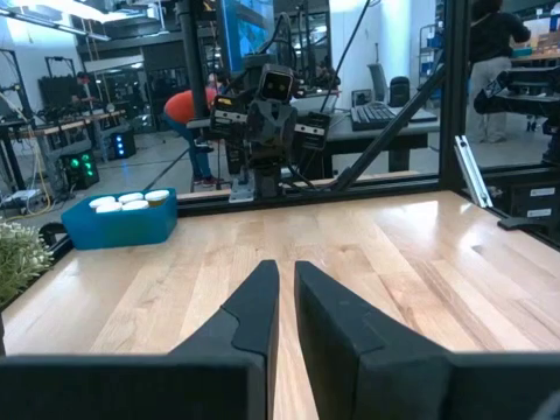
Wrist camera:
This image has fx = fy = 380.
camera depth of the surface at <71, 341> ... 39.4cm
camera depth of the surface at <71, 250> ... 64.1cm
camera depth of the surface at <344, 296> ... 8.2cm
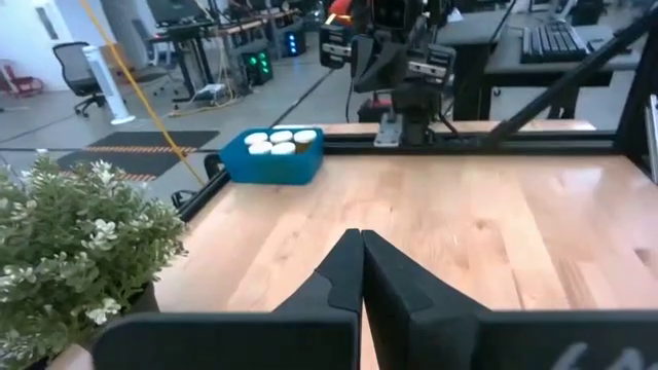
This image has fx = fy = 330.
camera depth of the surface at <374, 19> ... 42.1cm
camera depth of the surface at <401, 230> ... 47.9cm
camera depth of the surface at <203, 297> ... 41.4cm
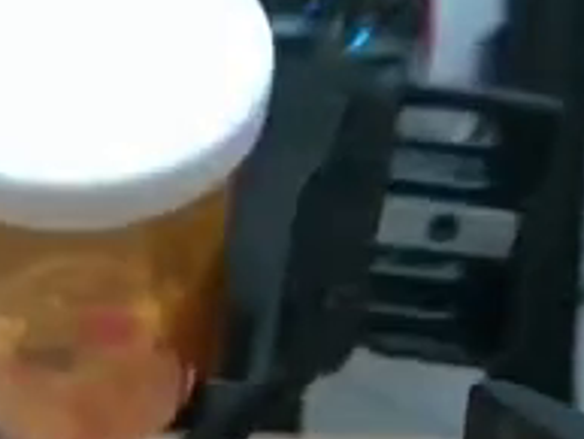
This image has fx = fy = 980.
camera depth of the surface at <382, 149> ... 18.3cm
camera depth of the surface at <491, 325> ... 22.1cm
camera depth of the surface at <461, 216> ... 21.0cm
